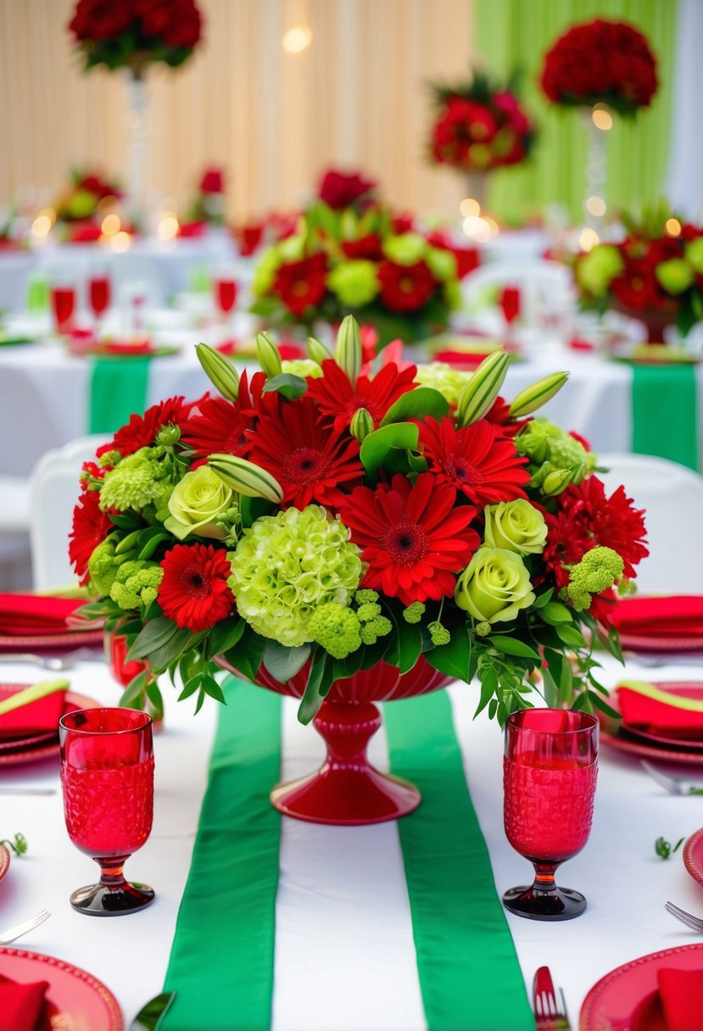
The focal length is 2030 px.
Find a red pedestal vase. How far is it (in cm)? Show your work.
Location: (349, 746)
Endpoints: (329, 822), (381, 662)
Size in the image = sqrt((381 - 329)**2 + (822 - 662)**2) = 168 px
Actual size ~ 14.5 cm
Depth = focal length * actual size / size in the image = 2030 * 14.5 / 168 = 175.2 cm
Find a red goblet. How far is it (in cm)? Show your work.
Location: (549, 803)
Endpoints: (544, 919), (553, 710)
Size in the image = sqrt((553 - 544)**2 + (919 - 710)**2) = 209 px
Actual size ~ 15.6 cm
Depth = focal length * actual size / size in the image = 2030 * 15.6 / 209 = 151.5 cm
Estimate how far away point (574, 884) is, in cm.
160.6
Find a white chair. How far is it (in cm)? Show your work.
Location: (56, 509)
Endpoints: (41, 588), (72, 440)
Size in the image = sqrt((72 - 41)**2 + (588 - 440)**2) = 151 px
Actual size ~ 19.6 cm
Depth = focal length * actual size / size in the image = 2030 * 19.6 / 151 = 263.5 cm
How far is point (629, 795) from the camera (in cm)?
176.7
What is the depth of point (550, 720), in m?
1.548
